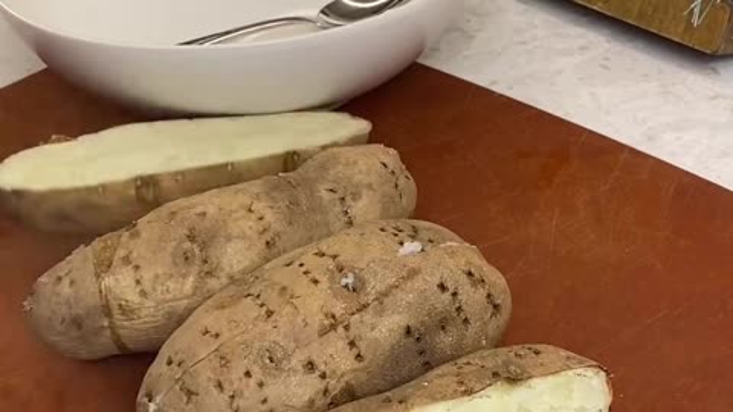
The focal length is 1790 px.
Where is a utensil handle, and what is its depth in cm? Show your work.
Position in the image: (246, 31)
Edge pixels: (177, 45), (318, 22)
Span in pixels = √((318 − 177)² + (45 − 22)²) = 143 px
Physical span ≈ 6.0 cm
Distance = focal length × physical span ÷ span in pixels = 1790 × 6.0 ÷ 143 = 75.1 cm
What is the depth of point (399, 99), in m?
0.773
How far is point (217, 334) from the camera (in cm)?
59.0
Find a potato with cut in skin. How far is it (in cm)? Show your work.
Position in the image: (208, 249)
Edge pixels: (34, 328), (400, 164)
Span in pixels = √((400 − 34)² + (328 − 164)²) = 401 px
Physical span ≈ 14.0 cm
Distance = focal length × physical span ÷ span in pixels = 1790 × 14.0 ÷ 401 = 62.5 cm
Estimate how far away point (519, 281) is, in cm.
67.6
